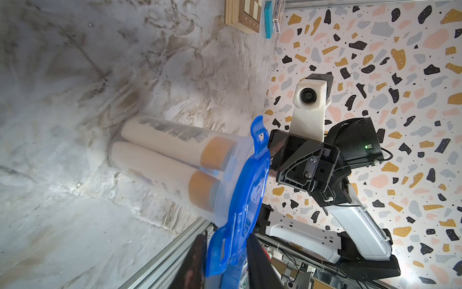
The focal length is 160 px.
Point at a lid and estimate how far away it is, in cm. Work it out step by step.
Position in the image: (228, 241)
Edges: (217, 273), (268, 133)
Span in the image = sqrt((268 - 217)**2 + (273 - 133)**2) = 149 px
Real span ~ 9.4 cm
Depth = focal length * real span / span in the image = 160 * 9.4 / 149 = 10.1 cm
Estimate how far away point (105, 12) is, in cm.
13.6
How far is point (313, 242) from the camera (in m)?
0.438
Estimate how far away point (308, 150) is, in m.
0.216
